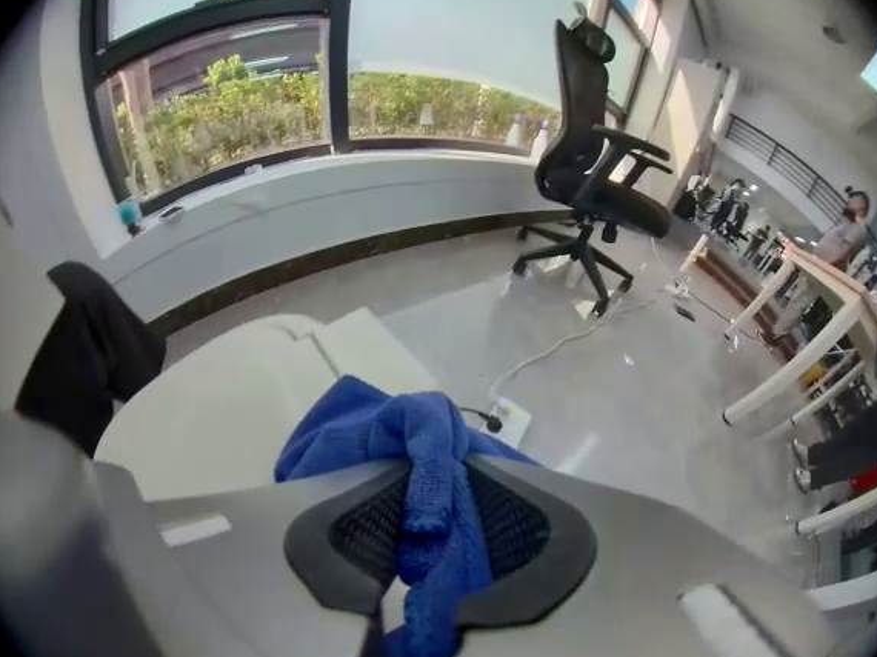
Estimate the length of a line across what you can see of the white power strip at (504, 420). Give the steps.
True size ~ 9.0 cm
Endpoints: (491, 413), (525, 432)
Size in the image = sqrt((525 - 491)**2 + (432 - 413)**2) = 39 px
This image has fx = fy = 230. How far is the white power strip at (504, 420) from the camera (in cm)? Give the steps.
Distance from the camera = focal length * true size / size in the image = 230 * 9.0 / 39 = 53.1 cm
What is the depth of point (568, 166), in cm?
66.9
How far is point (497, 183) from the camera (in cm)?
101.6
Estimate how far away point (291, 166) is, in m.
0.62
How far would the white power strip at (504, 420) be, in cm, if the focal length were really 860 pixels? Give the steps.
Distance from the camera = focal length * true size / size in the image = 860 * 9.0 / 39 = 198.5 cm
